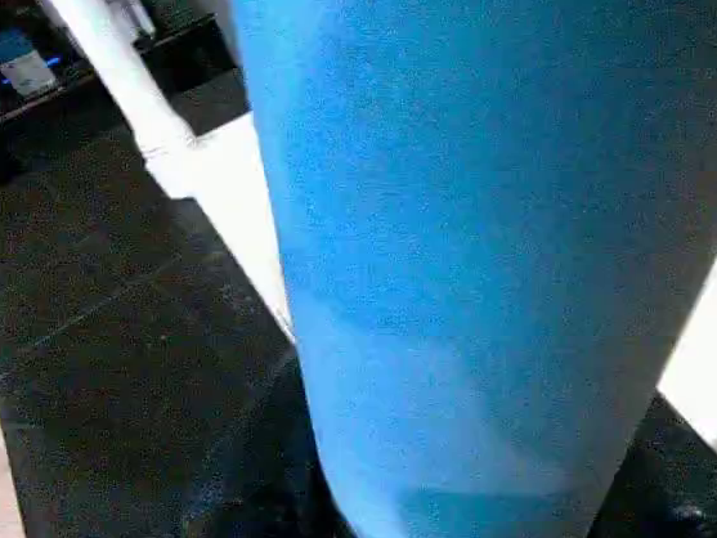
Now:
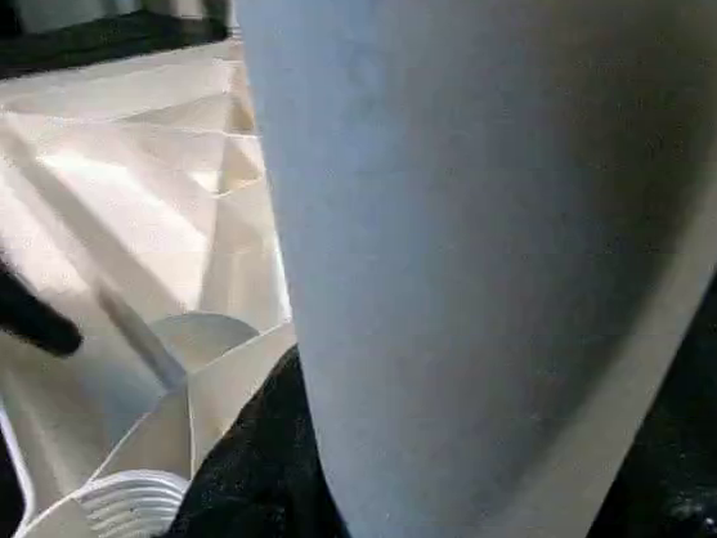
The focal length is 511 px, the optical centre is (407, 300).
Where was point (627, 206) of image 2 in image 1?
moved
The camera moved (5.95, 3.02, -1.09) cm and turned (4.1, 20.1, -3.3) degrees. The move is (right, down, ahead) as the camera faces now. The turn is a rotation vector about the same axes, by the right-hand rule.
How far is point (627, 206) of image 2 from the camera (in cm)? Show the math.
Same point in image 1: it moved, so can't triangulate
Estimated depth ≈ 4.1 cm
